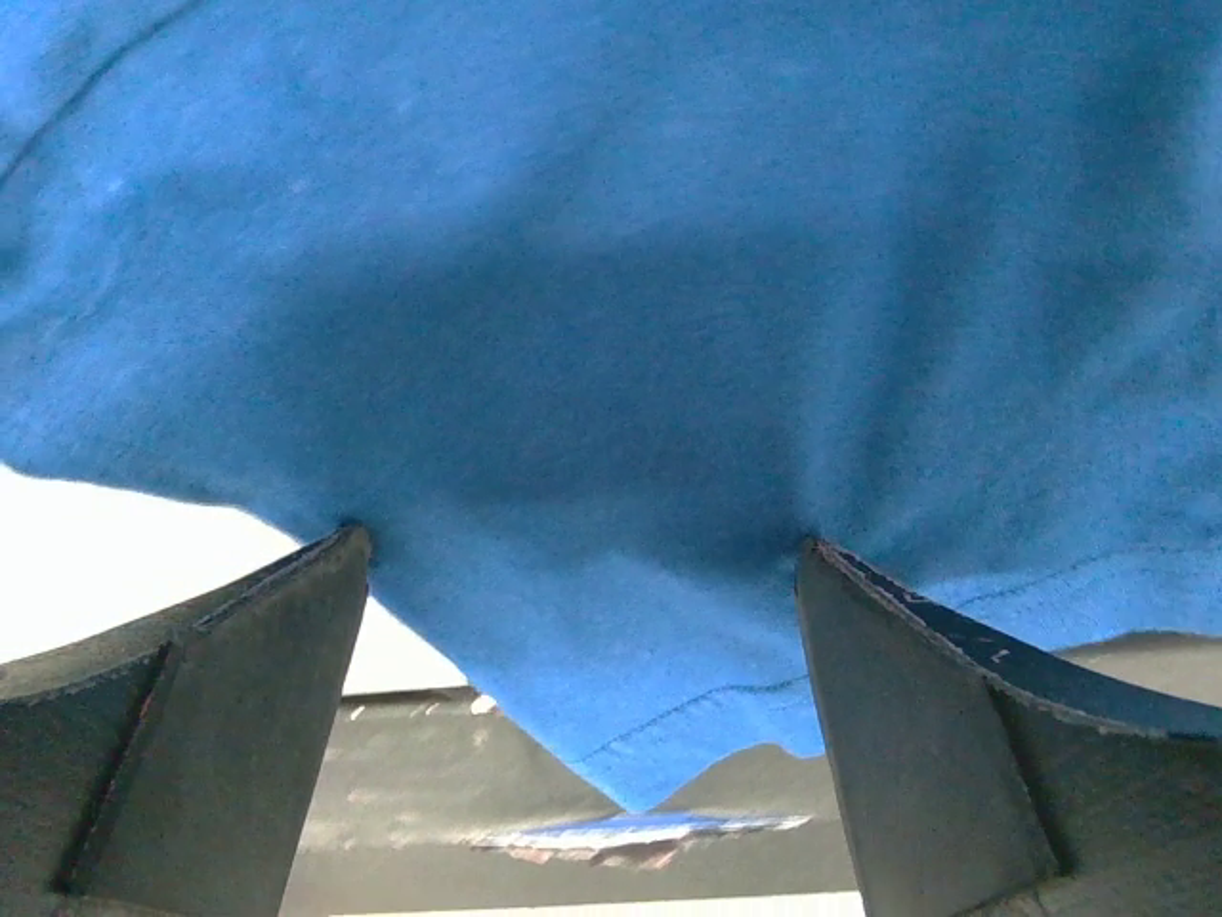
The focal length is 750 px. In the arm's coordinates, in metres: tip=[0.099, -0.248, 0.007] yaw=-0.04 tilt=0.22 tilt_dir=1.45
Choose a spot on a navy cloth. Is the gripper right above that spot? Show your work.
Navy cloth: pixel (604, 300)
Going straight down, the gripper lands at: (578, 552)
Error right in the image ≈ 0.005 m
Error up in the image ≈ 0.051 m
Image right, in the arm's axes = (cos(yaw), sin(yaw)) = (cos(-0.04), sin(-0.04)) = (0.999, -0.040)
Image up, in the arm's axes = (-sin(yaw), cos(yaw)) = (0.040, 0.999)
Move = error right × image right + error up × image up = 0.005 × (0.999, -0.040) + 0.051 × (0.040, 0.999) = (0.007, 0.051) m
New position = tip + move = (0.099, -0.248) + (0.007, 0.051) = (0.106, -0.197) m
Distance to move = √(0.007² + 0.051²) = 0.051 m
Lined up (within 0.02 m)? 0.051 ≥ 0.02, so no
